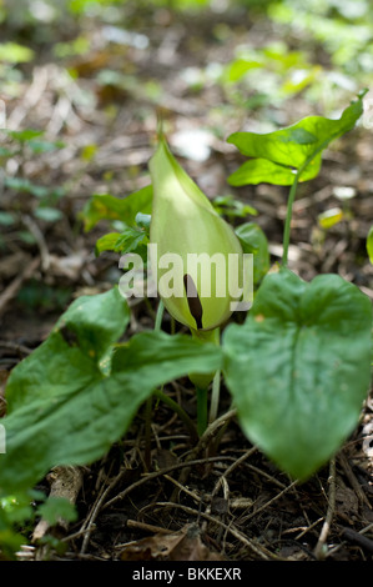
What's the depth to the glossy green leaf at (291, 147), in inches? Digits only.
23.4
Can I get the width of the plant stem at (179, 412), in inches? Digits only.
0.2
